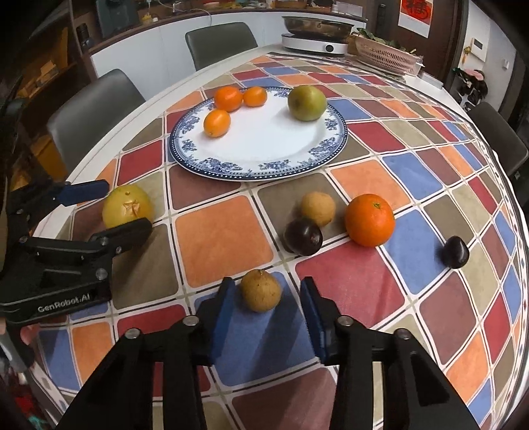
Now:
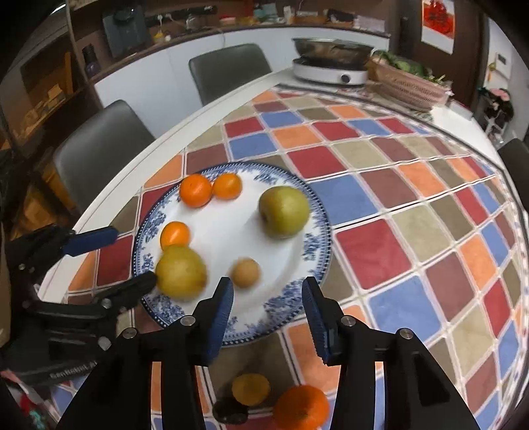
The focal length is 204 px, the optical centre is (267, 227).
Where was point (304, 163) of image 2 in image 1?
hidden
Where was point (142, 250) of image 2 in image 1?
[181, 138]
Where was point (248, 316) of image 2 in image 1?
[297, 159]
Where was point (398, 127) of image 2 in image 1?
[376, 81]
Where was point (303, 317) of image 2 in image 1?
[338, 164]
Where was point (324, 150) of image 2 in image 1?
[322, 86]
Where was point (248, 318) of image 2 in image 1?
[297, 159]
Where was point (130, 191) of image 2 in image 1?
[149, 119]
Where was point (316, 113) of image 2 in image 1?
[309, 69]
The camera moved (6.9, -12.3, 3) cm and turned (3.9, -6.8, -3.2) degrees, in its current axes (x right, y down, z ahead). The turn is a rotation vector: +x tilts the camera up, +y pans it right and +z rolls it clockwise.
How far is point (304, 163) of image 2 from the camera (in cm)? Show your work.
Match in image 1: hidden, so can't triangulate
Estimated depth: about 26.7 cm
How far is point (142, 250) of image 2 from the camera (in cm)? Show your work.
Match in image 1: (181, 138)
Lens distortion: too large to triangulate
Estimated depth: about 19.9 cm
